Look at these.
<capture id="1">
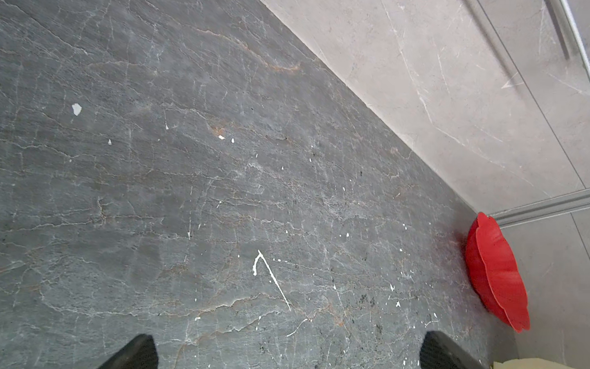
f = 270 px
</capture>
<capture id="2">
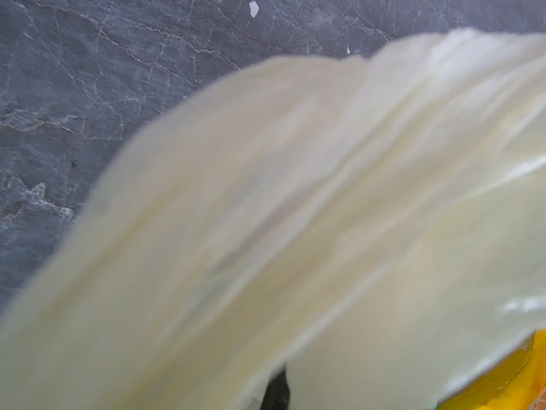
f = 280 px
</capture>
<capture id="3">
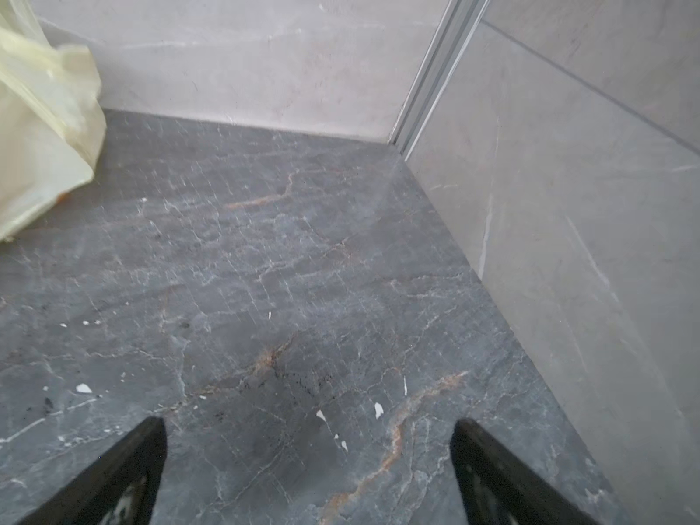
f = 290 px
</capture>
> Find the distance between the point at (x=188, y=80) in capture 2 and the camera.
6in.
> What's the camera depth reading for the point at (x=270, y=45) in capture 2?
7in.
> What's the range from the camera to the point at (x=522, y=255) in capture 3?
16in.
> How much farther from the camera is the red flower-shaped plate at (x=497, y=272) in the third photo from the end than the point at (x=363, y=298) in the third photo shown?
16in.
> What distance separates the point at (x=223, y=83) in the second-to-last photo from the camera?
6in.
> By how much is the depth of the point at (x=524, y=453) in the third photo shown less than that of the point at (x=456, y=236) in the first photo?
16in.
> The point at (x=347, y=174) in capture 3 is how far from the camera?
17in.
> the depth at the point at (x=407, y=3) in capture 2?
9in.
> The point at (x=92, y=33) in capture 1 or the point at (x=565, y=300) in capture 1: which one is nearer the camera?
The point at (x=92, y=33) in capture 1.
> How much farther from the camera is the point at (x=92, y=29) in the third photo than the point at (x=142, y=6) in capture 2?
6in.
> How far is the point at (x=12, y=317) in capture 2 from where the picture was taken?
5in.
